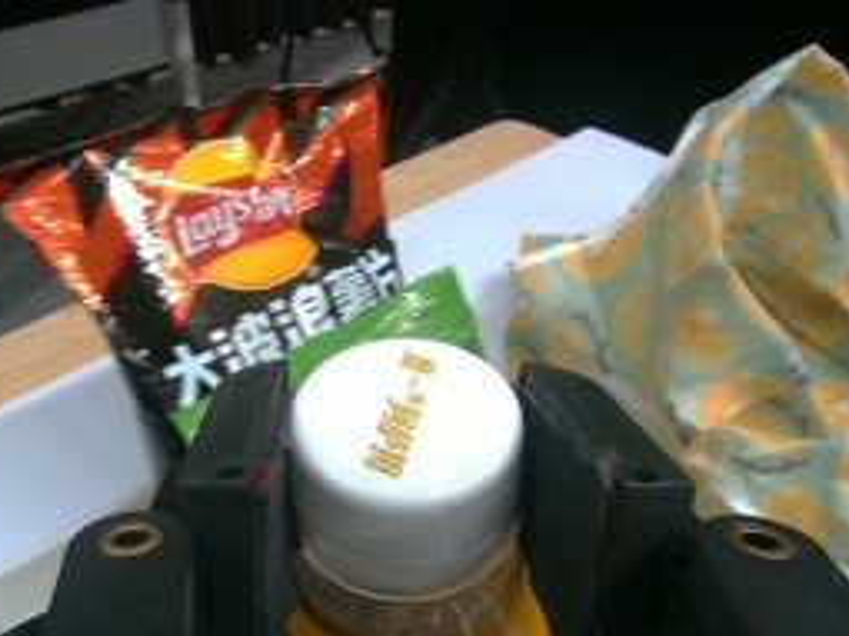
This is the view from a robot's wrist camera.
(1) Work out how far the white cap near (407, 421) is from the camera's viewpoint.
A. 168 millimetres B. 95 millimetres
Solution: B.
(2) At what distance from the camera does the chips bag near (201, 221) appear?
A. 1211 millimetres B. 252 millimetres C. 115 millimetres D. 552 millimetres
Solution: B.
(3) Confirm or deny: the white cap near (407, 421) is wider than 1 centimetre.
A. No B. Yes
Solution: B.
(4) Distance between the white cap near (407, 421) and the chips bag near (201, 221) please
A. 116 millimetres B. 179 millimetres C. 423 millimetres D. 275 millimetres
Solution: B.
